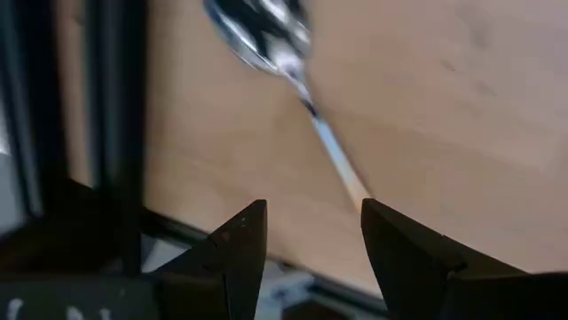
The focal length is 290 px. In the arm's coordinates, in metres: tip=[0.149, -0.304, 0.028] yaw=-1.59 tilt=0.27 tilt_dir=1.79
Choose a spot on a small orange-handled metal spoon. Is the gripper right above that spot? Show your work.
Small orange-handled metal spoon: pixel (331, 145)
Spot straight below the gripper: (324, 177)
Gap right in the image ≈ 0.003 m
Gap up in the image ≈ 0.016 m
Image right, in the arm's axes = (cos(yaw), sin(yaw)) = (cos(-1.59), sin(-1.59)) = (-0.019, -1.000)
Image up, in the arm's axes = (-sin(yaw), cos(yaw)) = (1.000, -0.019)
Move = gap right * image right + gap up * image up = 0.003 * (-0.019, -1.000) + 0.016 * (1.000, -0.019) = (0.016, -0.003) m
Target = tip + move = (0.149, -0.304) + (0.016, -0.003) = (0.165, -0.307) m
Distance to move = sqrt(0.016^2 + (-0.003)^2) = 0.016 m
Lined up (within 0.02 m)? 0.016 < 0.02, so yes
